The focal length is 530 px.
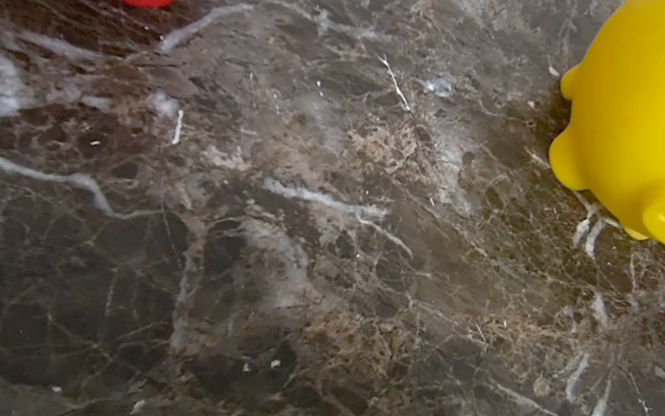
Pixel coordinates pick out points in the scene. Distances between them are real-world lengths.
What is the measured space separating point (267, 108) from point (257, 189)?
0.103 feet

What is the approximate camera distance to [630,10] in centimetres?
22.2

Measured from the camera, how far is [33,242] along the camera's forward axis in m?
0.159

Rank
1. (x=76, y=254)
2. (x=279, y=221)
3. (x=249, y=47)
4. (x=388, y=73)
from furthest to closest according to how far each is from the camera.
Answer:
(x=388, y=73) → (x=249, y=47) → (x=279, y=221) → (x=76, y=254)

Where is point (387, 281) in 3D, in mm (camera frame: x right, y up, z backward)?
(21, -26, -195)

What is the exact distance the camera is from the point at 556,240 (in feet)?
0.775

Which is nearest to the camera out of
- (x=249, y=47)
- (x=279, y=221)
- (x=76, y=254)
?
(x=76, y=254)

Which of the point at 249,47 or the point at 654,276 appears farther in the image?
the point at 654,276

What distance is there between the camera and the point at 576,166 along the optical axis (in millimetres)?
240

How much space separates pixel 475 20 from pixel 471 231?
11.0 cm

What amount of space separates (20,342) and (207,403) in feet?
0.165

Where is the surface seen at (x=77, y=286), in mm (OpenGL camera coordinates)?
(-71, -21, -158)

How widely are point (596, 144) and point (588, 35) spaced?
11.7 cm

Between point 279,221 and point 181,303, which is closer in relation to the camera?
point 181,303

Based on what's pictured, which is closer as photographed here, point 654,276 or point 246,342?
point 246,342

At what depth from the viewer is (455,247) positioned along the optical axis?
0.213m

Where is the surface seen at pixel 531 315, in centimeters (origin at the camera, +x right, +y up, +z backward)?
(8.5, -4.3, -21.5)

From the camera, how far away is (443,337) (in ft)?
0.642

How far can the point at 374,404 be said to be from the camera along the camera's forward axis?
0.578 feet

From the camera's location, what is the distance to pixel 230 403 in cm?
16.1

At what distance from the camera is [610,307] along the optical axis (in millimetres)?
235

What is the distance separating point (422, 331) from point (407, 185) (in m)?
0.056

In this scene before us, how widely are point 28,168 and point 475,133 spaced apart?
0.171 meters
